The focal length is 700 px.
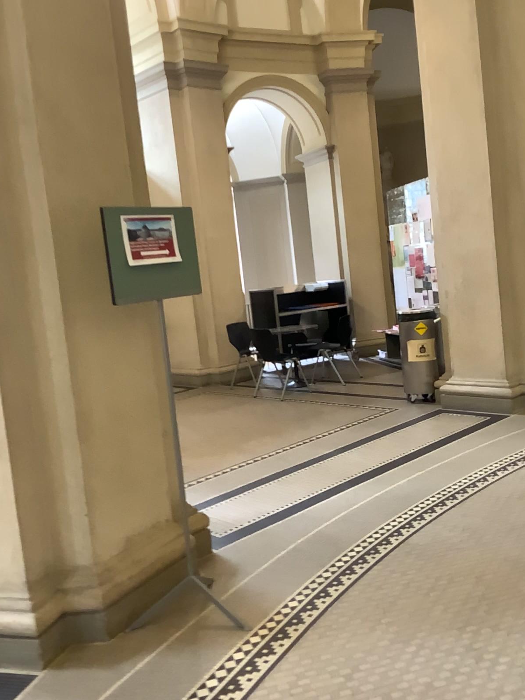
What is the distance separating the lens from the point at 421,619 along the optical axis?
2.87 metres

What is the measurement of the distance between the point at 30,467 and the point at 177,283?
3.31ft

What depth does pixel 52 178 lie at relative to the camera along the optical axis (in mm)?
2939

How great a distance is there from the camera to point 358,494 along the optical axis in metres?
4.43

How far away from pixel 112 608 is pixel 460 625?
4.74 feet

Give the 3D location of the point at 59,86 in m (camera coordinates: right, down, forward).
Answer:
(-0.88, -1.15, 2.98)

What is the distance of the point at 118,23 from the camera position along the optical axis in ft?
11.5

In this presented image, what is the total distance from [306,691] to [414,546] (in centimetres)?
126

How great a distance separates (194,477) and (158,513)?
68.3 inches

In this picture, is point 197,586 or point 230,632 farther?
point 197,586

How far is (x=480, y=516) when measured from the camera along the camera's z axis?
384cm

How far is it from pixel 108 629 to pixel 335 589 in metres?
1.01

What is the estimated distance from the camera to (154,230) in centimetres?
298

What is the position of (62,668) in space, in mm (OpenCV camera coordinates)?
(-793, 1262, 2825)

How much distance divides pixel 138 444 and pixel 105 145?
4.64 feet

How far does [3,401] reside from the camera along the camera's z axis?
2839 mm

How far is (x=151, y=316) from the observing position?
334 cm

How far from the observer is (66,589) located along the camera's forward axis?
9.98 feet

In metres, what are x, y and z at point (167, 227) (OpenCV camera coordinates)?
(-0.41, -0.54, 3.03)
